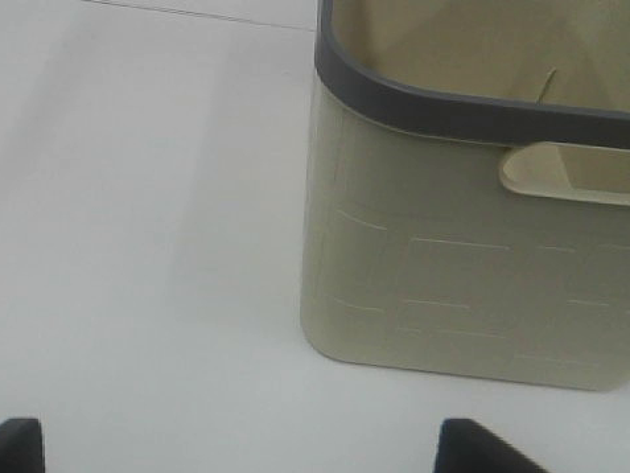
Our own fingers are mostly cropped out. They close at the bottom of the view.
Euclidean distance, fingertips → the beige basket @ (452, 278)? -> 249 millimetres.
